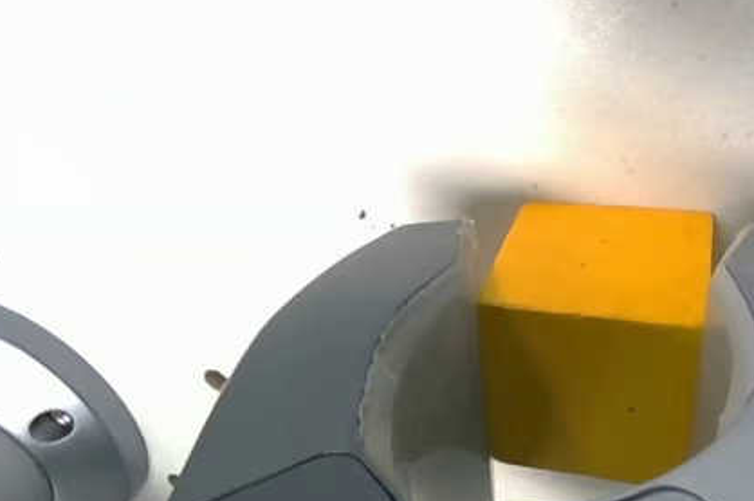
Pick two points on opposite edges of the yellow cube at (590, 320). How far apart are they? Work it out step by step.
True span: about 5.5 cm
Edges: (575, 472), (603, 205)
Apparent span = sqrt((603 - 575)^2 + (472 - 205)^2) = 268 px
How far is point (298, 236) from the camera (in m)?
0.178
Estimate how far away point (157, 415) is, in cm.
24.0
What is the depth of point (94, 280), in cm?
21.0
